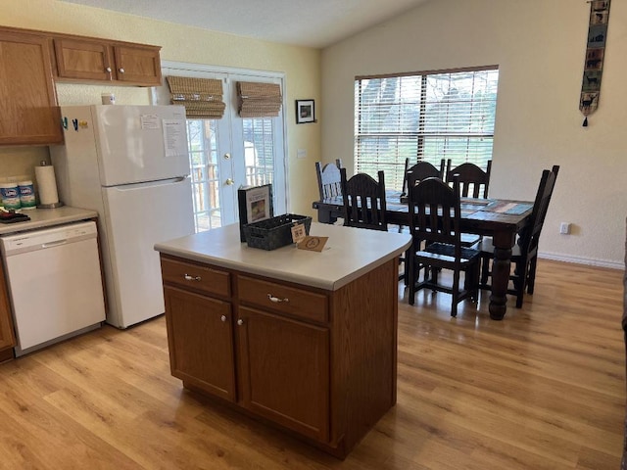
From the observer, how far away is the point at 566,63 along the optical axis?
14.3ft

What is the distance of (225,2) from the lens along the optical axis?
12.9ft

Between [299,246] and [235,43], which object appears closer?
[299,246]

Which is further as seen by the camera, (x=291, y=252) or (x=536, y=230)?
(x=536, y=230)

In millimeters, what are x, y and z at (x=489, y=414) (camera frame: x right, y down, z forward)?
(881, 901, 2318)

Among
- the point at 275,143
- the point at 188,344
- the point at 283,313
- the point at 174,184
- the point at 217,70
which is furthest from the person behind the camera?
the point at 275,143

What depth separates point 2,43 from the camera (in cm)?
283

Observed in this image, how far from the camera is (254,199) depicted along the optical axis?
2.25 m

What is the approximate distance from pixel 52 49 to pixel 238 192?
193 centimetres

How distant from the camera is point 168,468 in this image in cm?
200

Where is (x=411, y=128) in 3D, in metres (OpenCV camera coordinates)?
(1.17, -1.26, 5.50)

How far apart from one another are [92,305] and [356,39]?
4.21 m

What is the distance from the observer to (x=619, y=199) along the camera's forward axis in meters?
4.36

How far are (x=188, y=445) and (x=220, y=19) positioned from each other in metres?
3.63

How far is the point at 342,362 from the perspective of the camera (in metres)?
1.90

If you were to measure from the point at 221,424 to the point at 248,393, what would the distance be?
0.26m

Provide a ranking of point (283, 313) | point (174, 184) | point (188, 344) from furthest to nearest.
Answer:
point (174, 184)
point (188, 344)
point (283, 313)

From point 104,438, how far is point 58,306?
48.4 inches

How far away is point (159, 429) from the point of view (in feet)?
7.41

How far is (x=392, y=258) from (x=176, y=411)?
1365 mm

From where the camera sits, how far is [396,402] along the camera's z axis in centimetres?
243

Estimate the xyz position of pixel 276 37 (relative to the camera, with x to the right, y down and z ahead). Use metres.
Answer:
(-0.40, -2.16, 5.07)
